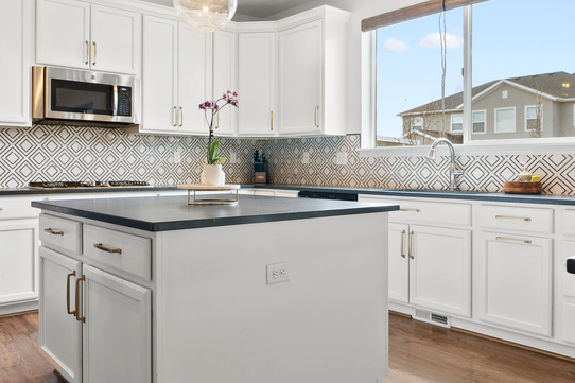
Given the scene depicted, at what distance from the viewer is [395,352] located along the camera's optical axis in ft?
9.97

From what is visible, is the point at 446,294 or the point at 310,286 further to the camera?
the point at 446,294

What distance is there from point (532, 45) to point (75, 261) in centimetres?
330

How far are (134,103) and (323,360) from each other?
291cm

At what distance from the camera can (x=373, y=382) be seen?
2.36 m

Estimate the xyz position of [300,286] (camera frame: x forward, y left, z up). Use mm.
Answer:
(2027, -42, -364)

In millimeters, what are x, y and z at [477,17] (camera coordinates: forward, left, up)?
(4022, -1378, 1286)

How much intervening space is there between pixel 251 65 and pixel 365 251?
10.6ft

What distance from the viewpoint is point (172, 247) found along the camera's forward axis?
5.34 ft

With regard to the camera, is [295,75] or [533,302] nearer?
[533,302]

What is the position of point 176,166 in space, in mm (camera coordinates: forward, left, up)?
(4975, 1091, 249)

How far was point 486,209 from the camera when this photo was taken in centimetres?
333

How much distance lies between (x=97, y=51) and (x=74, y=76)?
0.32m

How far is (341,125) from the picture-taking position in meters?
4.81

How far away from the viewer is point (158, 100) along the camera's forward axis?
14.6 ft

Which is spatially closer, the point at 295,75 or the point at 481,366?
the point at 481,366

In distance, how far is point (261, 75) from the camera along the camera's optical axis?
506cm

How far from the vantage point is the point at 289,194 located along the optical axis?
4684mm

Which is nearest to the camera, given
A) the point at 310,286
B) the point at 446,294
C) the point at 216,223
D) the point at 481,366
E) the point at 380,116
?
the point at 216,223

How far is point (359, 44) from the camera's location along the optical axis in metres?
4.72

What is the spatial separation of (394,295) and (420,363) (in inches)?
36.4

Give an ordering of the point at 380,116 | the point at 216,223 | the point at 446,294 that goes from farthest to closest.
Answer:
the point at 380,116
the point at 446,294
the point at 216,223

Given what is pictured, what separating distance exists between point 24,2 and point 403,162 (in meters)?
3.20
